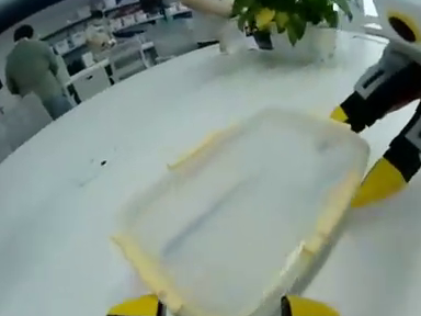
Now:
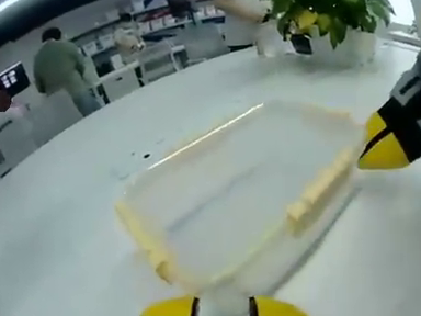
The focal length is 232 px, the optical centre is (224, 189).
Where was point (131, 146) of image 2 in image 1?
[92, 152]
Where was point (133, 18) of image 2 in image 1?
[104, 14]
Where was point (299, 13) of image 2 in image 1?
[258, 11]
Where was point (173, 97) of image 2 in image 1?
[135, 99]
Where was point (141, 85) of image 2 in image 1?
[112, 83]
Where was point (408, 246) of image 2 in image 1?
[341, 245]
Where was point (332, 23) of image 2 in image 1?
[291, 20]
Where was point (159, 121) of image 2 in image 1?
[119, 125]
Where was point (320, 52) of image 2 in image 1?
[280, 48]
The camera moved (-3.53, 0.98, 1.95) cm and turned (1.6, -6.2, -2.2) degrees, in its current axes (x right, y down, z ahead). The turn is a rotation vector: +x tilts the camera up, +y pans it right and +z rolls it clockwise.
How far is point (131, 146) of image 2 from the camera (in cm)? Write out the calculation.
Match in image 1: (92, 152)
Lens distortion: too large to triangulate
Depth ≈ 38.1 cm
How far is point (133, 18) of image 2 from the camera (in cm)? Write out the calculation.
Match in image 1: (104, 14)
Lens distortion: too large to triangulate
Depth ≈ 399.2 cm
